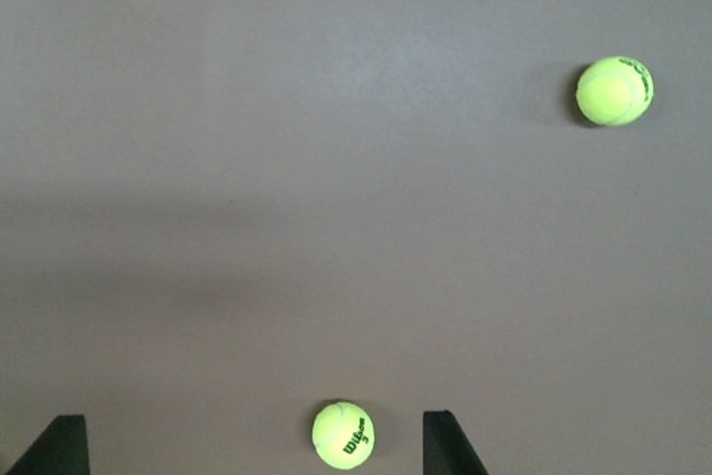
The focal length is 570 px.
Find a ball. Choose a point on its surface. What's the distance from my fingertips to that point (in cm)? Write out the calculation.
Where the fingertips would meet: at (256, 421), depth ≈ 16.4 cm
Ball: at (616, 86), depth ≈ 54.2 cm
Forward = object depth − fingertip depth = 54.2 − 16.4 = 37.8 cm
Right of the fingertips ≈ 32.0 cm
Down from the fingertips ≈ -18.1 cm
Distance = √(forward² + right² + down²) = √(37.8² + 32.0² + (-18.1)²) = 52.7 cm
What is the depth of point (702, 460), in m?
0.67
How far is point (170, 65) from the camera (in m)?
0.59
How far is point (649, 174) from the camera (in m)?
0.61
